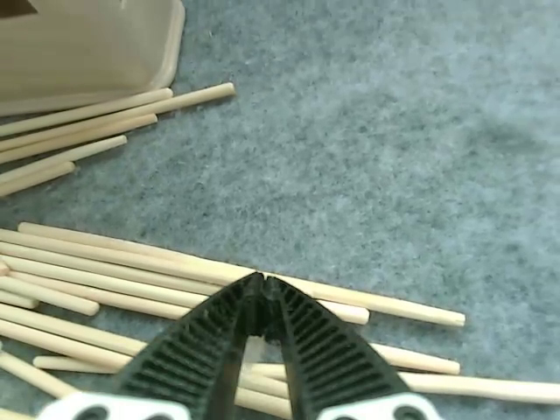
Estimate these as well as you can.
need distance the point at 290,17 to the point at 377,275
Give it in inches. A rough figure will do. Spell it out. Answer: five inches
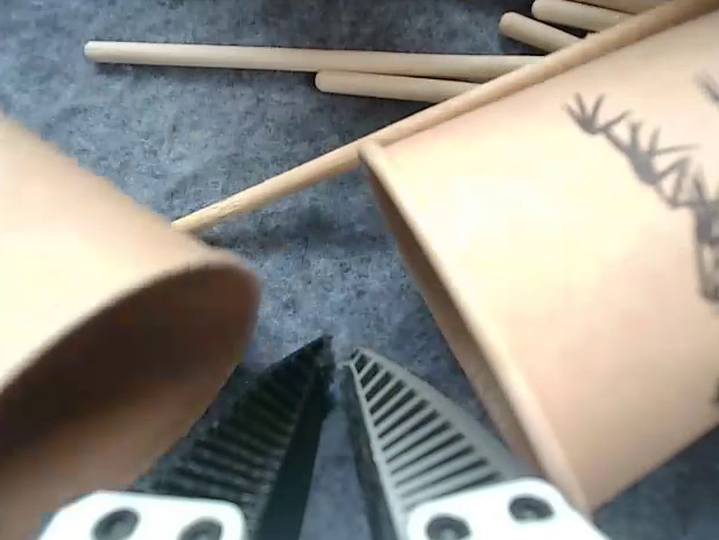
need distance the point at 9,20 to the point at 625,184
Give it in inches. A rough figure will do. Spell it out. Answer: seven inches
